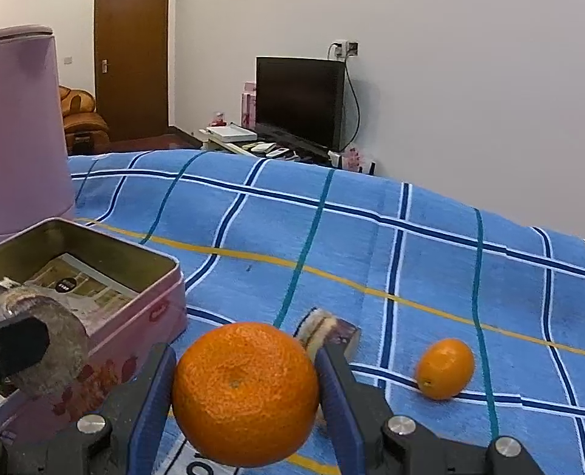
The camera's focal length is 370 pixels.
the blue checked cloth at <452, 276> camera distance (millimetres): 304
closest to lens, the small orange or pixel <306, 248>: small orange
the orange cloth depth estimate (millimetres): not in the image
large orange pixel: <246, 394>
